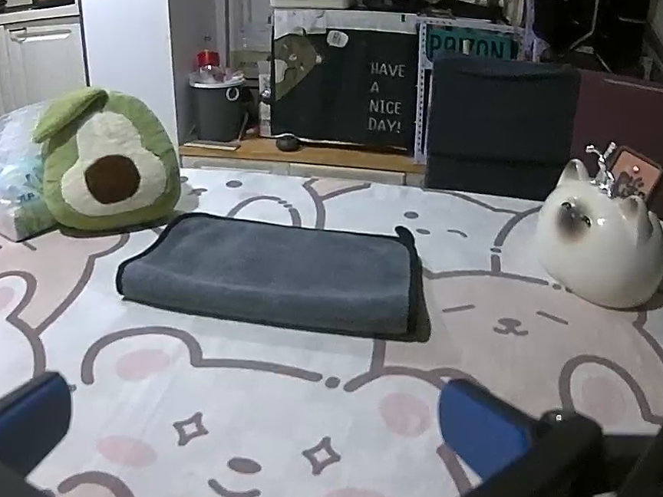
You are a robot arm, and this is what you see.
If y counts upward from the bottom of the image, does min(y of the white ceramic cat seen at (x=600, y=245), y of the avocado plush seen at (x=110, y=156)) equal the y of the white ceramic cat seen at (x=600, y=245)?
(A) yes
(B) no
A

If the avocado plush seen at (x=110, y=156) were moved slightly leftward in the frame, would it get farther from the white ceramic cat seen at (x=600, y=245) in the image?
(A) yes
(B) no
A

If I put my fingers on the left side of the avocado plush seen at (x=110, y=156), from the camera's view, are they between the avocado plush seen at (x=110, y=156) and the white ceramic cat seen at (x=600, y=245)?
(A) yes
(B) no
B

